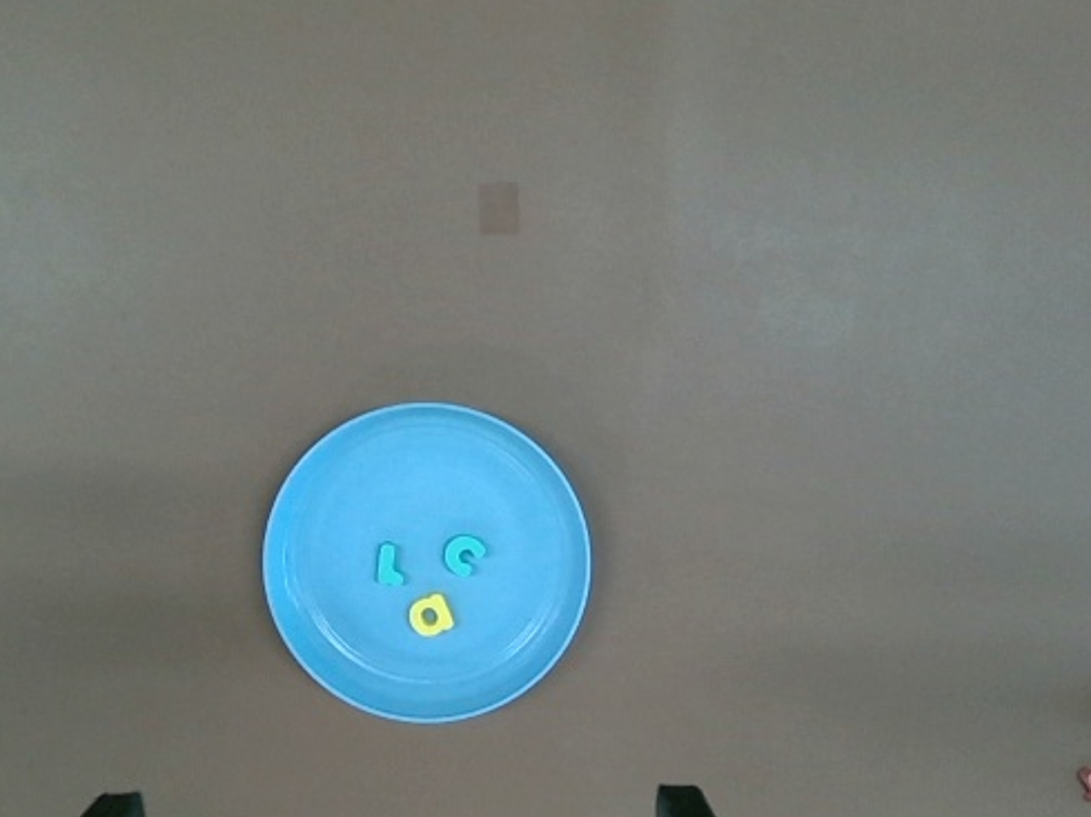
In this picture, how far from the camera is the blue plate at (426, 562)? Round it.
0.54 m
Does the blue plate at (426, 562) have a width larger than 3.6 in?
yes
